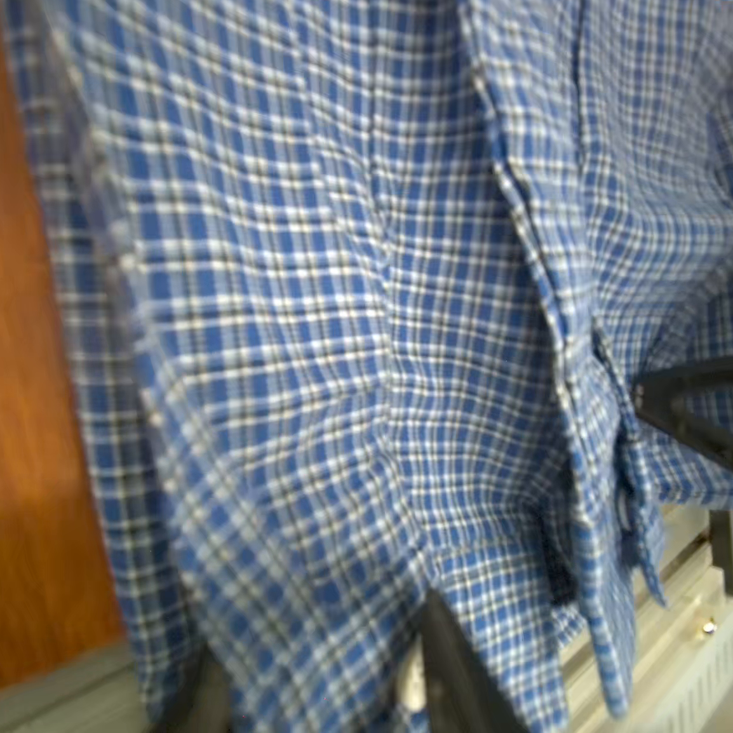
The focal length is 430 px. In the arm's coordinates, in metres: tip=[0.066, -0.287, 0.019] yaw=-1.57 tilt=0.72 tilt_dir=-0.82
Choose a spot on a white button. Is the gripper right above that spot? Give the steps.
White button: at (410, 683)
Going straight down, the gripper lands at: (337, 611)
Offset right in the image ≈ 0.008 m
Offset up in the image ≈ -0.009 m
Image right, in the arm's axes = (cos(yaw), sin(yaw)) = (cos(-1.57), sin(-1.57)) = (0.001, -1.000)
Image up, in the arm's axes = (-sin(yaw), cos(yaw)) = (1.000, 0.001)
Move = offset right · image right + offset up · image up = 0.008 · (0.001, -1.000) + (-0.009) · (1.000, 0.001) = (-0.009, -0.008) m
New position = tip + move = (0.066, -0.287) + (-0.009, -0.008) = (0.057, -0.295) m
Length of the move = √((-0.009)² + (-0.008)²) = 0.012 m
Lined up (within 0.02 m)? 0.012 < 0.02, so yes
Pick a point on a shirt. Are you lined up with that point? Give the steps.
Shirt: at (402, 199)
Going straight down, the gripper lands at: (337, 611)
Offset right in the image ≈ 0.017 m
Offset up in the image ≈ 0.087 m
Image right, in the arm's axes = (cos(yaw), sin(yaw)) = (cos(-1.57), sin(-1.57)) = (0.001, -1.000)
Image up, in the arm's axes = (-sin(yaw), cos(yaw)) = (1.000, 0.001)
Move = offset right · image right + offset up · image up = 0.017 · (0.001, -1.000) + 0.087 · (1.000, 0.001) = (0.087, -0.017) m
New position = tip + move = (0.066, -0.287) + (0.087, -0.017) = (0.153, -0.304) m
Length of the move = √(0.087² + (-0.017)²) = 0.089 m
Lined up (within 0.02 m)? 0.089 ≥ 0.02, so no
